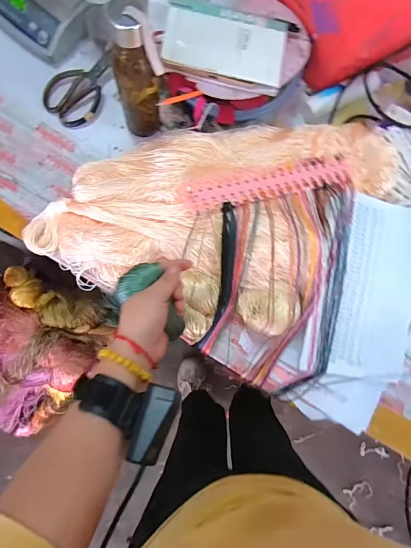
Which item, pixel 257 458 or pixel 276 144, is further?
pixel 257 458

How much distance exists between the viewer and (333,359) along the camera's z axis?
0.545 m

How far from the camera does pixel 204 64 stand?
549 millimetres

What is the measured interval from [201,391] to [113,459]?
33.64 inches

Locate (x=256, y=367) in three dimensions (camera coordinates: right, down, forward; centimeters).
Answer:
(8.9, 16.3, 58.3)

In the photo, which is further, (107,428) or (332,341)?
(332,341)

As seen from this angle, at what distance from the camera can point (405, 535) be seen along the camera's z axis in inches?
49.10

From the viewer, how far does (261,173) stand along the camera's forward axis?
1.825 feet

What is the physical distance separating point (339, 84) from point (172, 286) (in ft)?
1.823

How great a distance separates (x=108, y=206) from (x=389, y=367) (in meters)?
0.560

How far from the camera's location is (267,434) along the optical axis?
3.419ft

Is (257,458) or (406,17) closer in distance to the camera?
(406,17)

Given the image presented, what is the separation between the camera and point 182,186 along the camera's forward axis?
1.717ft

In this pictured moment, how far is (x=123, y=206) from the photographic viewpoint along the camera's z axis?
0.532 metres

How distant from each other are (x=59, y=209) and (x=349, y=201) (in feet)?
1.554

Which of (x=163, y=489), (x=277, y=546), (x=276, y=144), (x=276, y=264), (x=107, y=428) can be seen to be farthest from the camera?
(x=163, y=489)

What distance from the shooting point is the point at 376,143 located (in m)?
0.579

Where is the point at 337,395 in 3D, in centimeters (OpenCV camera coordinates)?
(22.8, 21.1, 58.1)

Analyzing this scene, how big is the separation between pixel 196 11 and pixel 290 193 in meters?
0.341

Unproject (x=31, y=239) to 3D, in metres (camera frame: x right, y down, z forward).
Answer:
(-0.293, -0.058, 0.567)

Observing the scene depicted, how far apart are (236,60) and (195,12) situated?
0.105m

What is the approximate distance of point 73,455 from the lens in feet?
0.878

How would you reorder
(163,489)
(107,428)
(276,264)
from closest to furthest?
1. (107,428)
2. (276,264)
3. (163,489)
